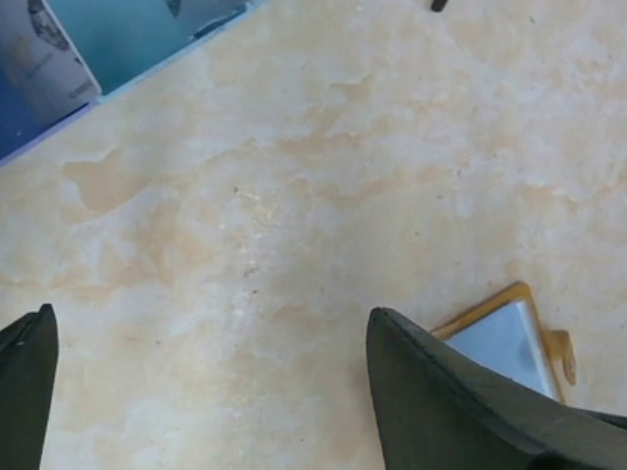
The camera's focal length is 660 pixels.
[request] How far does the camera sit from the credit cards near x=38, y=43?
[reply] Approximately 23.2 centimeters.
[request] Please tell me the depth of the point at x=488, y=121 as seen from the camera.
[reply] It's roughly 41.7 centimeters from the lens.
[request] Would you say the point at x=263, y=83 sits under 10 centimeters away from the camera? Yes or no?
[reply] No
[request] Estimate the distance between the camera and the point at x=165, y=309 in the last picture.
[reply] Approximately 33.2 centimeters.
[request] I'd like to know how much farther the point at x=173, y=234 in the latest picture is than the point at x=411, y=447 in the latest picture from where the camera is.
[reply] The point at x=173, y=234 in the latest picture is 21.1 centimeters farther back.
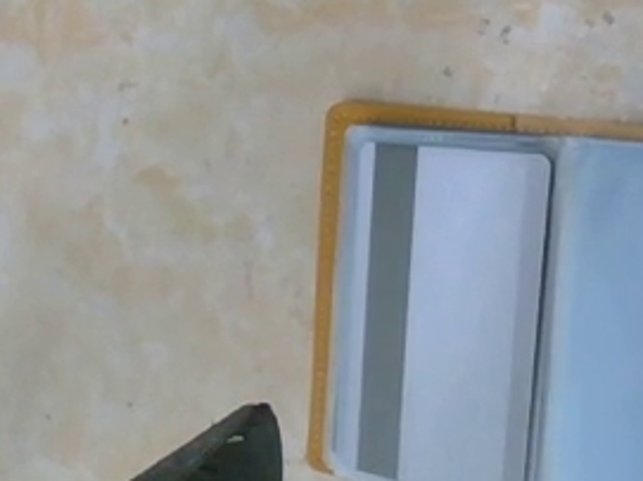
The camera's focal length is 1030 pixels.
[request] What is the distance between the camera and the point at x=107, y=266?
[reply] Roughly 36.2 centimeters.
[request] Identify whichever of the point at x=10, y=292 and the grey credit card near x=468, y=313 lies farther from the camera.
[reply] The point at x=10, y=292, I'd say.
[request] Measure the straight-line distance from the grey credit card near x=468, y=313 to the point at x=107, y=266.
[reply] It's about 15.5 centimeters.
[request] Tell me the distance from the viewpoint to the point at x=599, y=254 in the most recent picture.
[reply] I'd estimate 21.7 centimeters.
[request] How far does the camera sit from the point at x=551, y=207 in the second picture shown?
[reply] It's about 23.3 centimeters away.
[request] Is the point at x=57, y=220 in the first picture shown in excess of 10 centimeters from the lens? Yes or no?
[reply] Yes
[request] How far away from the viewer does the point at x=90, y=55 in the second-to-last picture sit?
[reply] Roughly 29.8 centimeters from the viewpoint.
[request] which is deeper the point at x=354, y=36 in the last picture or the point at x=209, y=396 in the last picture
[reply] The point at x=209, y=396 in the last picture is further away.
